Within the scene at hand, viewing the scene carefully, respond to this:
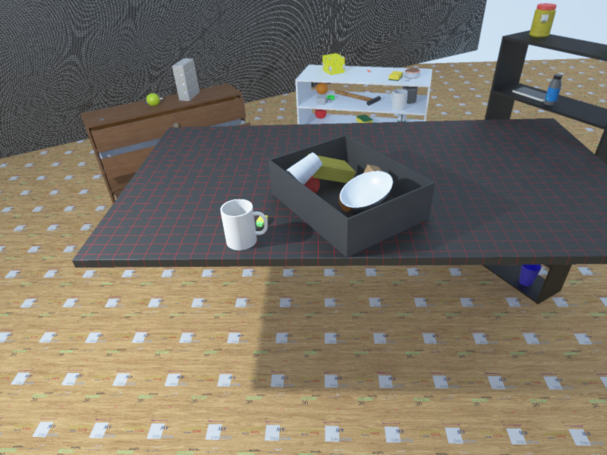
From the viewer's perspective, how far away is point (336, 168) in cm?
131.4

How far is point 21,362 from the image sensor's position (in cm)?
189.2

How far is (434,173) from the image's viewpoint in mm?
1452

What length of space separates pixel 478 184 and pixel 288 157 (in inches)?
24.31

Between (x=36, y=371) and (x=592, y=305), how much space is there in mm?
2541

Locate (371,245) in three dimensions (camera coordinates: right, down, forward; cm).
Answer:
(18.2, 4.8, 114.8)

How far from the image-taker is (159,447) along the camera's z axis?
1562 mm

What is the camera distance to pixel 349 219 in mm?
1047

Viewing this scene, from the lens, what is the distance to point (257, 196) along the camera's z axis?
1.38 metres

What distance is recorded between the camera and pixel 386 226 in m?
1.14

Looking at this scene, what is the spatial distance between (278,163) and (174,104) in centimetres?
144.7

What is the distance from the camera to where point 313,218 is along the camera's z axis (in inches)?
47.09

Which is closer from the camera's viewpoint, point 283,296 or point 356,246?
point 356,246

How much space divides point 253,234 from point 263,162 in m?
0.48

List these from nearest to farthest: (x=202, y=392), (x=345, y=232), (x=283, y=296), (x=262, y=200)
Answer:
(x=345, y=232)
(x=262, y=200)
(x=202, y=392)
(x=283, y=296)

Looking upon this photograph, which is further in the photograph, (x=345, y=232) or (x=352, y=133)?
(x=352, y=133)

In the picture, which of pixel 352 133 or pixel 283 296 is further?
pixel 283 296

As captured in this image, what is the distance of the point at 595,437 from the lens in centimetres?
152.4

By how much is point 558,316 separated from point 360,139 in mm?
1253

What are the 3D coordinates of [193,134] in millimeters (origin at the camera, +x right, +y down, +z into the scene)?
(-462, -391, 1802)

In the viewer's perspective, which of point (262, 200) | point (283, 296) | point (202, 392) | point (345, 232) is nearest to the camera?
point (345, 232)

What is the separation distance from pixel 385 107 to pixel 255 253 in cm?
164.6

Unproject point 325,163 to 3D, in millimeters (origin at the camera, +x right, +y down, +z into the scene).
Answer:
(66, -197, 1315)
